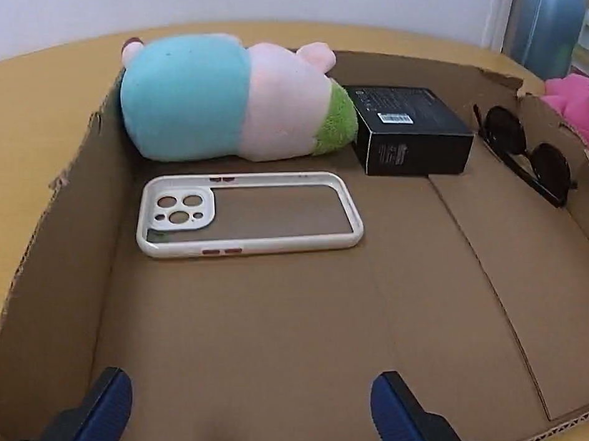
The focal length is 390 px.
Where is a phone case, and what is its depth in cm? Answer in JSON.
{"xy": [249, 213], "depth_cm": 26.1}
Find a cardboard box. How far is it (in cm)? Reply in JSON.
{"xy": [49, 224], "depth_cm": 15.1}
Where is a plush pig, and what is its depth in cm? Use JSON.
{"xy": [224, 96], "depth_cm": 23.9}
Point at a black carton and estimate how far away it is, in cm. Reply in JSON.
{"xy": [411, 136], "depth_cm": 27.4}
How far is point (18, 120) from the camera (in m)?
0.393
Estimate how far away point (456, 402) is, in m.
0.176
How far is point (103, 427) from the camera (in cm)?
8.9
